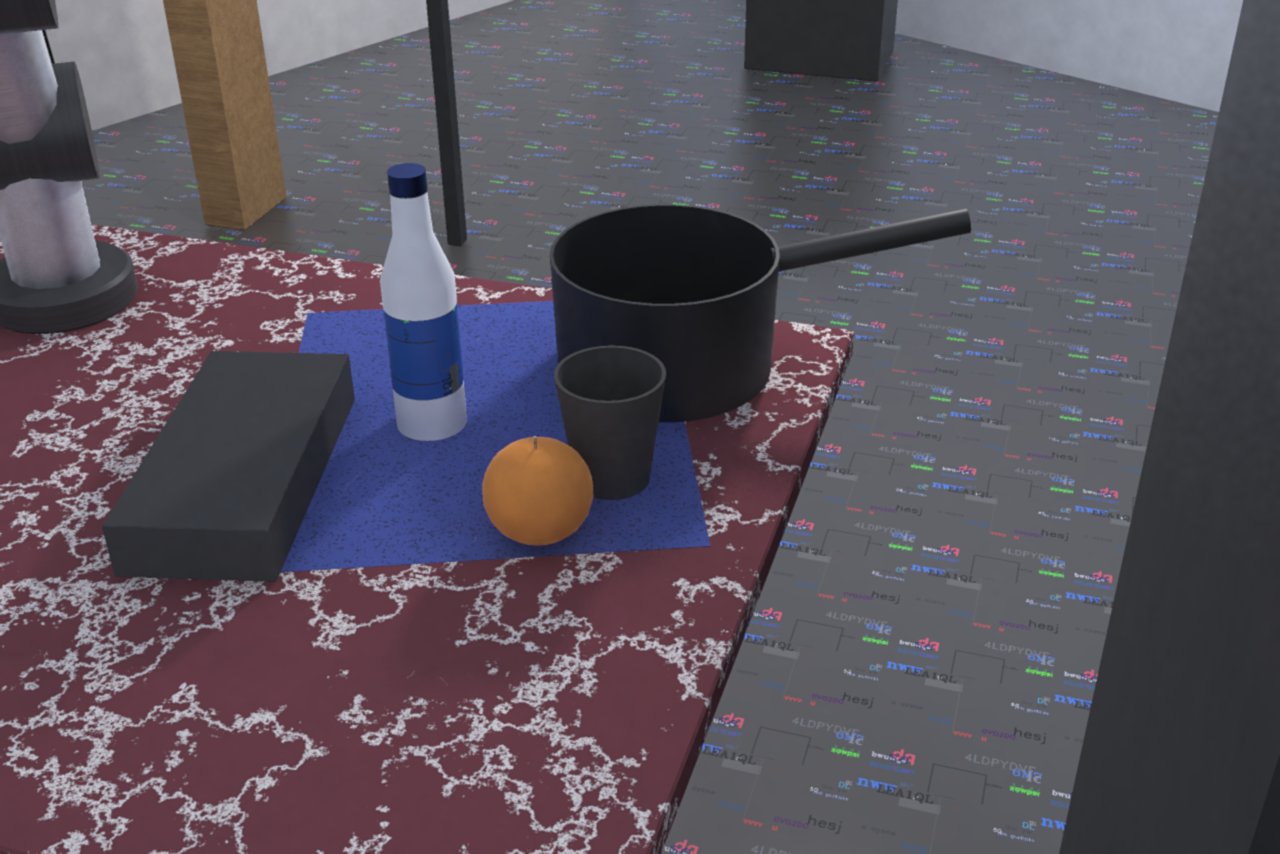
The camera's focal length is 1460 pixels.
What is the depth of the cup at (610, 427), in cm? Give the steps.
True span ≈ 12.2 cm
Edge pixels: (610, 346), (610, 499)
Span in pixels = 499 - 346 = 153 px
Distance from the camera = focal length * true span / span in pixels = 1460 * 12.2 / 153 = 116.4 cm
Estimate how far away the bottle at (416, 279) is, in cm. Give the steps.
True span ≈ 23.7 cm
Edge pixels: (406, 163), (432, 440)
Span in pixels = sqrt((432 - 406)^2 + (440 - 163)^2) = 278 px
Distance from the camera = focal length * true span / span in pixels = 1460 * 23.7 / 278 = 124.5 cm
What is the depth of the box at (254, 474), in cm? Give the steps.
True span ≈ 13.4 cm
Edge pixels: (159, 434), (311, 499)
Span in pixels = sqrt((311 - 159)^2 + (499 - 434)^2) = 165 px
Distance from the camera = focal length * true span / span in pixels = 1460 * 13.4 / 165 = 118.6 cm
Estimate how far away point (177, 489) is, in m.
1.088
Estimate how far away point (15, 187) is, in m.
1.337
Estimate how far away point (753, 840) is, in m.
1.806
